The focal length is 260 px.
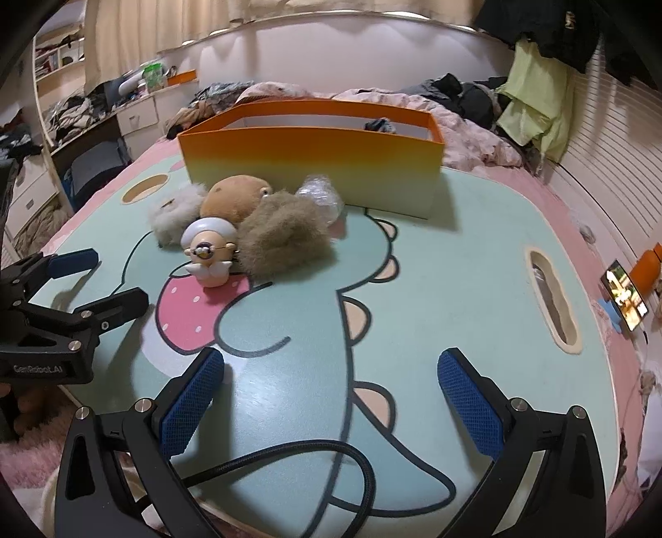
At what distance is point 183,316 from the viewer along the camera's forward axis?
0.131 m

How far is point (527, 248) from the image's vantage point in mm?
175

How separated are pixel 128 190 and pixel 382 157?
347 millimetres

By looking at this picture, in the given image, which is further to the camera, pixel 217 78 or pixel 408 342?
pixel 217 78

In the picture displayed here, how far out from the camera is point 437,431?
9.0cm

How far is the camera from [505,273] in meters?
0.155

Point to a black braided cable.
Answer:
[289, 447]

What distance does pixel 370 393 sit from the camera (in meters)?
0.104

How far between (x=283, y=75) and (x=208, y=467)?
1565 mm

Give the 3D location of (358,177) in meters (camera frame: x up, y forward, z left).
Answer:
(0.075, 0.182, -0.022)

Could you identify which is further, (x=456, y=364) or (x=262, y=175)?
(x=262, y=175)

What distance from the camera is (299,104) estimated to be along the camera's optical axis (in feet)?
0.828

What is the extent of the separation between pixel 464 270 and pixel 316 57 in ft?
4.664

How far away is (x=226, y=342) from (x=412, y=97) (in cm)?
69.3

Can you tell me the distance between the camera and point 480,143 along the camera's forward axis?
675mm

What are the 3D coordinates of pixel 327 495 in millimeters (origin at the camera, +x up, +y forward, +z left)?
(-86, 72, 1)

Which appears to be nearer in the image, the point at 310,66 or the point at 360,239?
the point at 360,239

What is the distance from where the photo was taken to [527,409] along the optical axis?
5.6 cm
